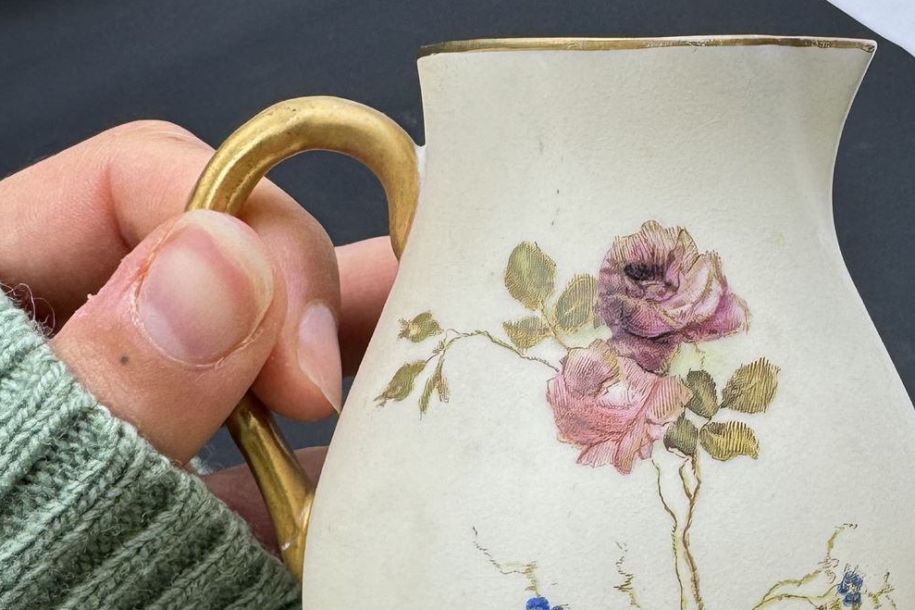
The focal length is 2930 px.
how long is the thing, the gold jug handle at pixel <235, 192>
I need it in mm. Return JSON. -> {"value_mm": 60}
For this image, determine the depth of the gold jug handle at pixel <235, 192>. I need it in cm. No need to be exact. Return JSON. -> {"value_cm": 38}
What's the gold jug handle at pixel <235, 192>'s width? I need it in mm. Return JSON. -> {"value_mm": 28}
